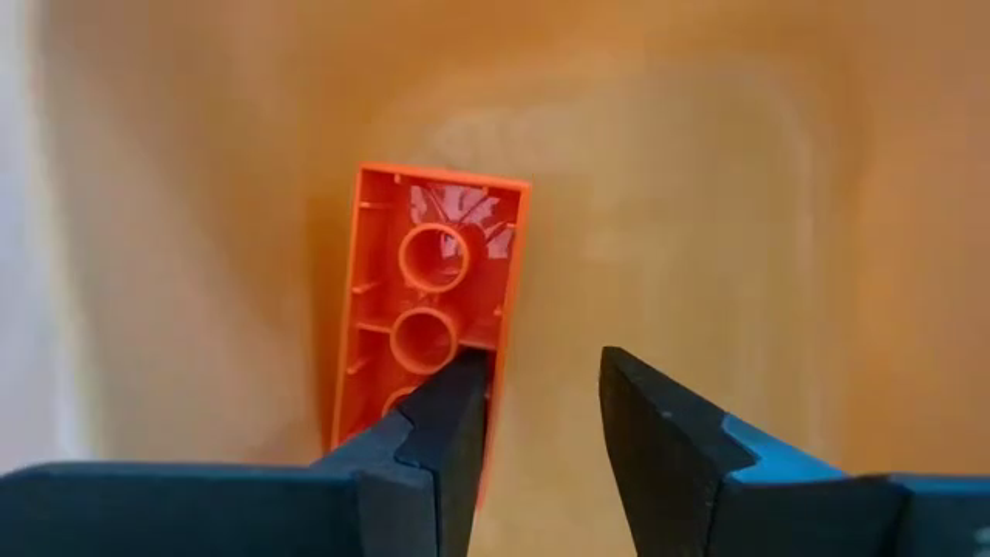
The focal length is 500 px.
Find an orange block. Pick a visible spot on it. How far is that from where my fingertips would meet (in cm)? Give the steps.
Where the fingertips would meet: pixel (546, 372), depth ≈ 11.0 cm
Orange block: pixel (426, 293), depth ≈ 10.2 cm
Forward = object depth - fingertip depth = 10.2 - 11.0 = -0.8 cm
Right of the fingertips ≈ -2.5 cm
Down from the fingertips ≈ -1.7 cm
Straight-line distance = √(forward² + right² + down²) = √((-0.8)² + (-2.5)² + (-1.7)²) = 3.1 cm
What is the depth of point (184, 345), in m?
0.146
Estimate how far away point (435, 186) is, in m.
0.106
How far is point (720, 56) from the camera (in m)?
0.127
